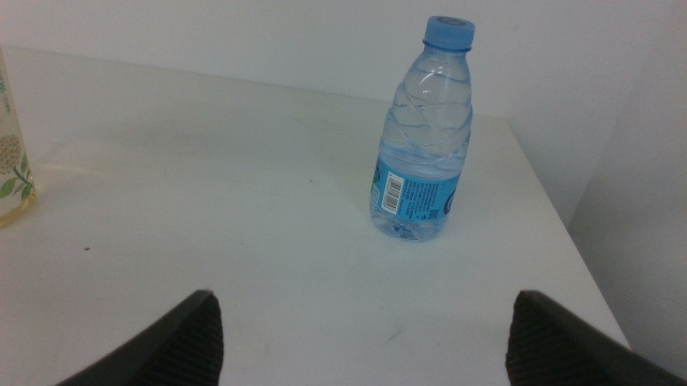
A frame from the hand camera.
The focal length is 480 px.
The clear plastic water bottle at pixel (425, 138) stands 16.7 cm high.
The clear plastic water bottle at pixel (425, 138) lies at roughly 34.3 cm from the camera.
